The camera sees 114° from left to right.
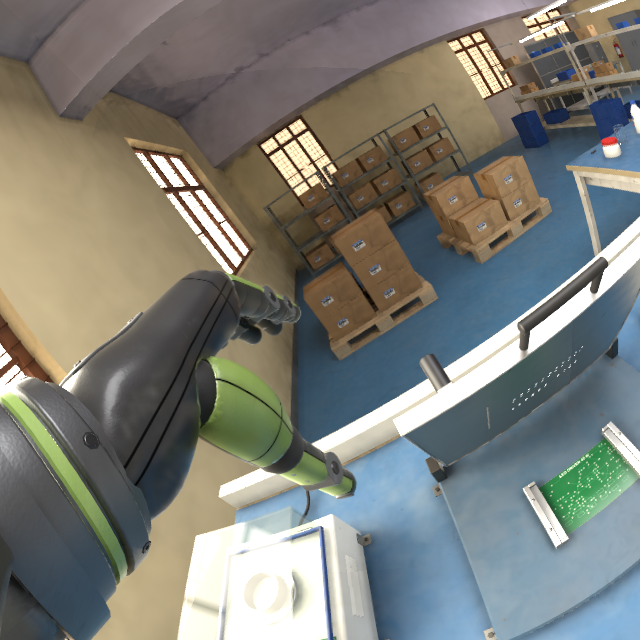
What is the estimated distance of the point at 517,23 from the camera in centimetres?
404.8

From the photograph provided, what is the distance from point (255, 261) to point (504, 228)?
2.877 m

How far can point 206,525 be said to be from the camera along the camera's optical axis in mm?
1048

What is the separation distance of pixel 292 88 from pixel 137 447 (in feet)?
19.026

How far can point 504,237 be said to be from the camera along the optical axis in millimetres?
2637

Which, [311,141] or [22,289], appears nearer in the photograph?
[22,289]

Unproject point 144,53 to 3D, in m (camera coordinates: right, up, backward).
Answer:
(-1.260, 1.913, -1.496)

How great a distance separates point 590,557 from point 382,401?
1.811m

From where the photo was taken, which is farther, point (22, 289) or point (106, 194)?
point (106, 194)

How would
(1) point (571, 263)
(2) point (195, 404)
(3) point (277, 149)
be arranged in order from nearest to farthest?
(2) point (195, 404) < (1) point (571, 263) < (3) point (277, 149)

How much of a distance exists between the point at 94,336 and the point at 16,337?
347 millimetres

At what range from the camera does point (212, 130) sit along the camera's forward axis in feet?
14.967

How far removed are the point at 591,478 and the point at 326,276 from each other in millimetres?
2474

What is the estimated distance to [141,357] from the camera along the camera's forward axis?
0.076 m

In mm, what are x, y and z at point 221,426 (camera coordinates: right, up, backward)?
(-31, -33, -93)

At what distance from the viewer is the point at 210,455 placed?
1.347 m

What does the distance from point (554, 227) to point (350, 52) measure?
4.453m

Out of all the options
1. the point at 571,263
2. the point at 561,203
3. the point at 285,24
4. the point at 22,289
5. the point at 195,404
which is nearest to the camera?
the point at 195,404

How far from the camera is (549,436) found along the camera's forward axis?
1.428ft

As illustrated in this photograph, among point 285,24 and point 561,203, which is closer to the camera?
point 561,203

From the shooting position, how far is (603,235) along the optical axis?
1723 mm

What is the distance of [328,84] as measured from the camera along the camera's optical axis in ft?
14.317

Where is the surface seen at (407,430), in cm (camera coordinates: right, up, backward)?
(7.9, -10.0, -27.3)
